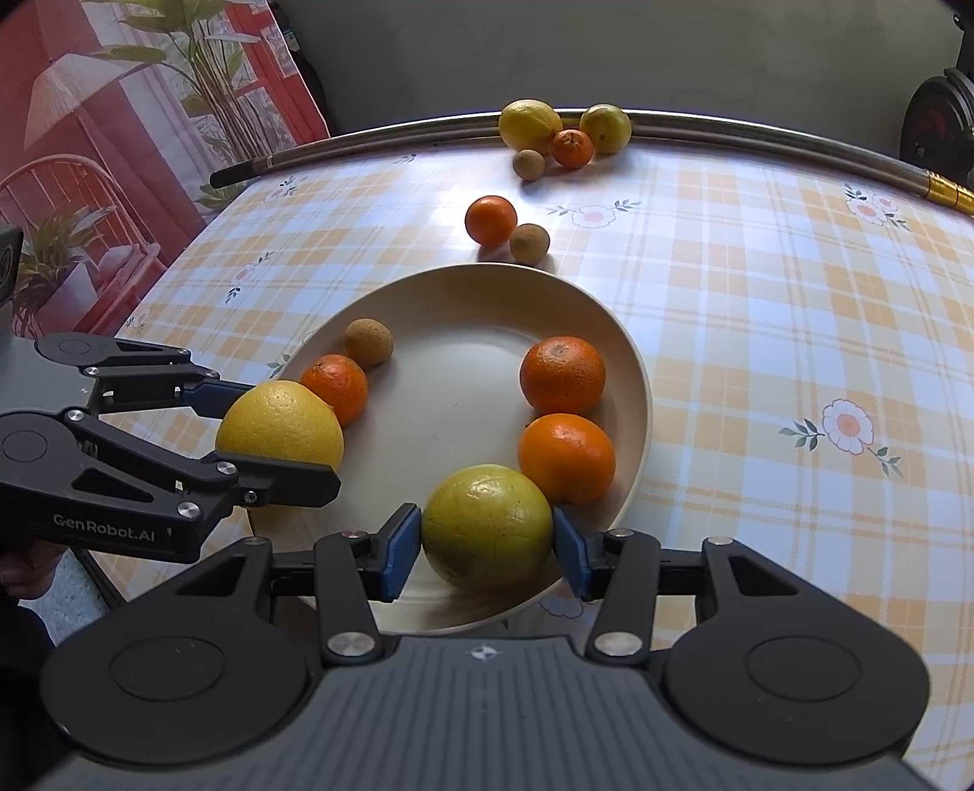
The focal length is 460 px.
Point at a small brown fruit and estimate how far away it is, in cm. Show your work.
Position in the image: (368, 341)
Opposite edges: (347, 326), (389, 358)
Span in the image = √((389 − 347)² + (358 − 326)²) = 53 px
True span ≈ 3.0 cm
Depth = focal length × true span ÷ span in the image = 460 × 3.0 ÷ 53 = 26.0 cm
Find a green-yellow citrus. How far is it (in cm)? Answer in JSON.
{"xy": [488, 524], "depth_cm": 12.6}
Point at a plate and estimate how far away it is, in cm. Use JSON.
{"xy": [462, 304], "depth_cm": 25.6}
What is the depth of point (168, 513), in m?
0.103
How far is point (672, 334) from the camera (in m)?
0.224
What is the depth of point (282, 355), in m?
0.292
